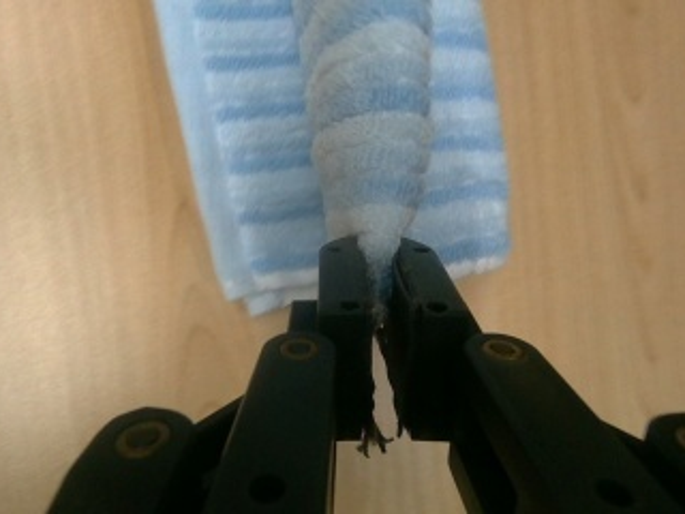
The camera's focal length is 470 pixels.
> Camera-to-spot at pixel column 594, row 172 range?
23.2 cm.
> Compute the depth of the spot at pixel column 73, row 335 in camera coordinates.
15.9 cm.
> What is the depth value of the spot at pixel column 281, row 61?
17.4 cm.
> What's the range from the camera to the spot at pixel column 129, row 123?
16.1 cm.
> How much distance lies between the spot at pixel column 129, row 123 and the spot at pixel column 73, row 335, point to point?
7.7 cm.
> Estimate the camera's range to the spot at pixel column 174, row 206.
16.8 cm.
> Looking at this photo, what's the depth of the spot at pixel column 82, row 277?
15.9 cm.
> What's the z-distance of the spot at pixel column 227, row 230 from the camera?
17.4 cm.
